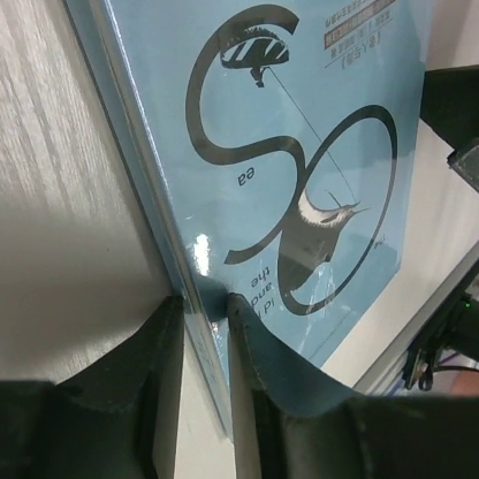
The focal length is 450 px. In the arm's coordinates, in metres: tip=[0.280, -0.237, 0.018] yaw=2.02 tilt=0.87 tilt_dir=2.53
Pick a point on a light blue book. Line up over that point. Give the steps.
Light blue book: pixel (259, 91)
Spot straight below the gripper: (199, 304)
Error right in the picture ≈ 0.025 m
Error up in the picture ≈ 0.065 m
Picture right, in the arm's axes = (cos(yaw), sin(yaw)) = (cos(2.02), sin(2.02)) = (-0.434, 0.901)
Picture up, in the arm's axes = (-sin(yaw), cos(yaw)) = (-0.901, -0.434)
Move = error right * picture right + error up * picture up = 0.025 * (-0.434, 0.901) + 0.065 * (-0.901, -0.434) = (-0.069, -0.006) m
New position = tip + move = (0.280, -0.237) + (-0.069, -0.006) = (0.211, -0.243) m
Distance to move = sqrt((-0.069)^2 + (-0.006)^2) = 0.069 m
Already lined up (within 0.02 m)? 0.069 >= 0.02, so no
